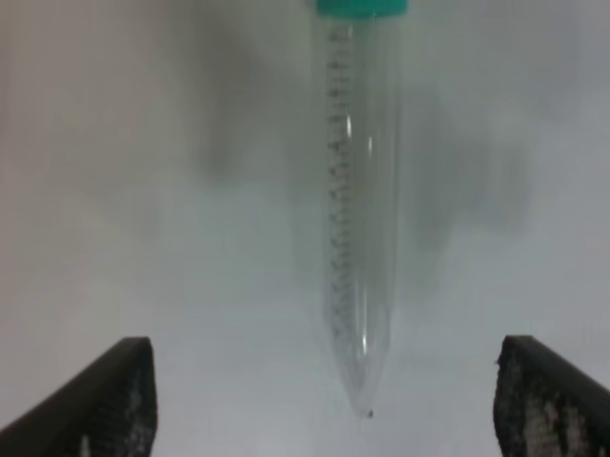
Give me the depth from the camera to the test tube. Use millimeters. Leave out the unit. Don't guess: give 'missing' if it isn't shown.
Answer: 155
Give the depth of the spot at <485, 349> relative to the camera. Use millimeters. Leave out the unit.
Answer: 164
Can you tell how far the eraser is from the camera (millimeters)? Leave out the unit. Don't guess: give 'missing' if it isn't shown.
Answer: missing
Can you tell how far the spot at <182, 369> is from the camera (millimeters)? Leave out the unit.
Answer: 173
